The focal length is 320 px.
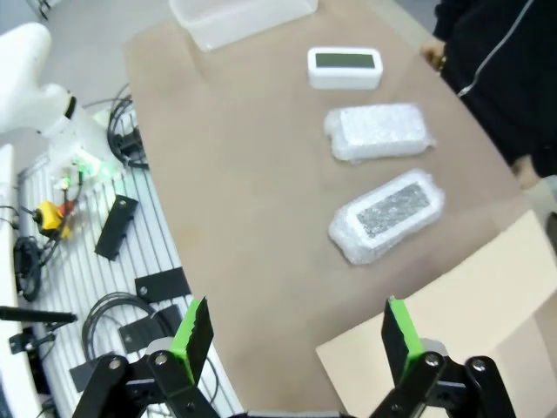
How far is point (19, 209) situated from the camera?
72.3cm

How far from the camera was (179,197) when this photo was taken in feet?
1.70

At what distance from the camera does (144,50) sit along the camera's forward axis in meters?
0.66

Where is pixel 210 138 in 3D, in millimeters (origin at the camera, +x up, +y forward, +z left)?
(140, 549, 124)

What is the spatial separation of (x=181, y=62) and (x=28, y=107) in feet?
1.14

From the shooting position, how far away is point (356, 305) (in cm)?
43.6

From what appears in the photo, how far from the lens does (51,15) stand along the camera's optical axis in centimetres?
243.0

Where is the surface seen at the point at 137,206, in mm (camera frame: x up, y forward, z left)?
(21, 686, 328)

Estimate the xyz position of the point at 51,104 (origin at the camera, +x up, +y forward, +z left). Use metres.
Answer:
(0.230, 0.506, 0.471)

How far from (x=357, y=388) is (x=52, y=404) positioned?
2.493 ft

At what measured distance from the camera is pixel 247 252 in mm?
477

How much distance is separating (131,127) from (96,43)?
2078mm

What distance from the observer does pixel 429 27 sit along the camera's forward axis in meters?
1.73

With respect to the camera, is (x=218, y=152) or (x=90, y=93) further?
(x=90, y=93)

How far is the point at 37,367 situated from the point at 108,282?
0.33 metres

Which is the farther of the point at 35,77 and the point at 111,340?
the point at 111,340

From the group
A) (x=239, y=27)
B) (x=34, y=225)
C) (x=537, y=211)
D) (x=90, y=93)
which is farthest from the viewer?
(x=90, y=93)

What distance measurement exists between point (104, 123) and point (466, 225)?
0.88 metres

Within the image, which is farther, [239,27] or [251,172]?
[239,27]

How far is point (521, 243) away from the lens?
321mm

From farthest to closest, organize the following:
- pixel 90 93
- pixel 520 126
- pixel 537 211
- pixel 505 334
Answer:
pixel 90 93
pixel 537 211
pixel 520 126
pixel 505 334

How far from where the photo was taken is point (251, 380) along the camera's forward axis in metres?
0.42

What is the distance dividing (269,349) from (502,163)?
20.56 inches
